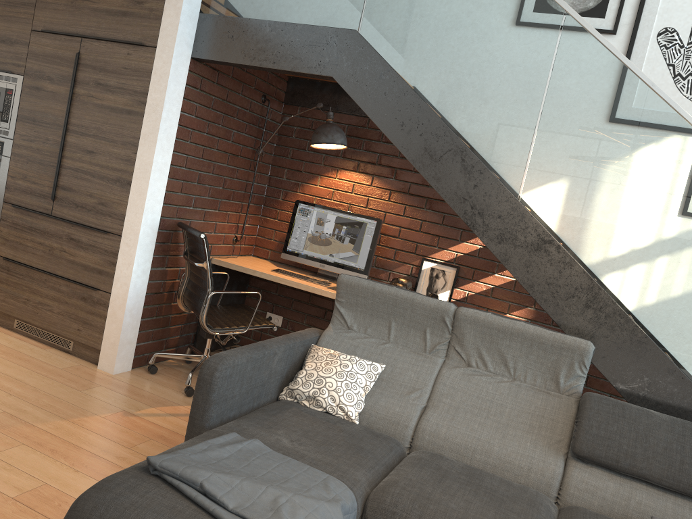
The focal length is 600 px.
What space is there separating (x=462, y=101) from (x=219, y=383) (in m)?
1.85

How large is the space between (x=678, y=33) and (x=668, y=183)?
156 centimetres

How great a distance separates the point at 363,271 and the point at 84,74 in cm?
224

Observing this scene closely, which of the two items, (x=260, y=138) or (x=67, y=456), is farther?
(x=260, y=138)

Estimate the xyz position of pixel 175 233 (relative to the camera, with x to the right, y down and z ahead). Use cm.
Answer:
(-112, -17, 393)

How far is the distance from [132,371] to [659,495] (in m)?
3.00

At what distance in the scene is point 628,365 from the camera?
2.76 m

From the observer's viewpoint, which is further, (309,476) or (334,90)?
(334,90)

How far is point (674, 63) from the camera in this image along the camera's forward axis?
3.72 m

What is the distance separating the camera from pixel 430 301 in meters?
2.95

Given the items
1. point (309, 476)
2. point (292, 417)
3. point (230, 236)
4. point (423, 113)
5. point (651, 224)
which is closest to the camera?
point (309, 476)

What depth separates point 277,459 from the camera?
209 centimetres

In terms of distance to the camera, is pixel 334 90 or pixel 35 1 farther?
pixel 334 90

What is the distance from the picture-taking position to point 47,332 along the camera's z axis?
3.96m

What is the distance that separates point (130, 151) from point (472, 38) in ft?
6.87

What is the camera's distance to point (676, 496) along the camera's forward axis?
7.82 feet

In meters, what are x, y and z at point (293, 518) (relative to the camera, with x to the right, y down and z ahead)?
(-0.15, 0.74, 1.72)

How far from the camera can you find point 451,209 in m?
4.28

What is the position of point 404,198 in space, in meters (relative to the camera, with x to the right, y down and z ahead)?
(0.43, -0.45, 4.41)

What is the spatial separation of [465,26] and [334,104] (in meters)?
1.68

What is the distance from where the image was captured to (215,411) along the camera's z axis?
7.68 feet

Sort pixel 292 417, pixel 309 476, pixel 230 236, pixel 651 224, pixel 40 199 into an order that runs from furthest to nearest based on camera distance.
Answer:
1. pixel 230 236
2. pixel 40 199
3. pixel 651 224
4. pixel 292 417
5. pixel 309 476

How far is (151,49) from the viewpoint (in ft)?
11.7
